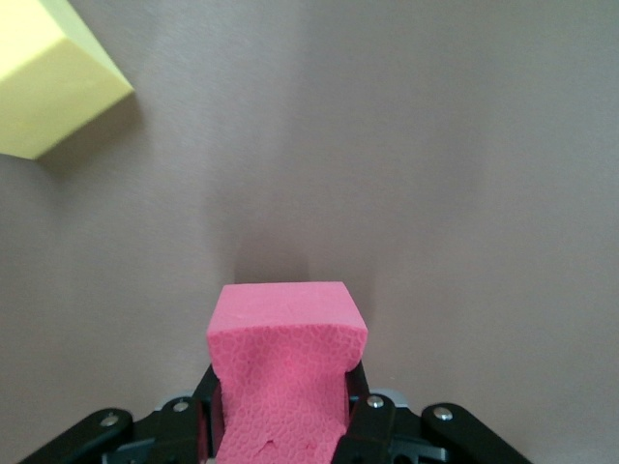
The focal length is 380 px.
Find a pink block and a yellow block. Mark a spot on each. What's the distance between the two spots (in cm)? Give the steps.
Pink block: pixel (284, 340), depth: about 13.2 cm
Yellow block: pixel (61, 79), depth: about 14.3 cm
Gap across the image: about 13.0 cm
Depth gap = 14.3 - 13.2 = 1.1 cm
Straight-line distance = sqrt(gap across the image^2 + depth gap^2) = sqrt(13.0^2 + 1.1^2) = 13.0 cm
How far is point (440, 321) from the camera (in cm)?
21.3
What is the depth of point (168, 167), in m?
0.189
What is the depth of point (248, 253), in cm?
19.7
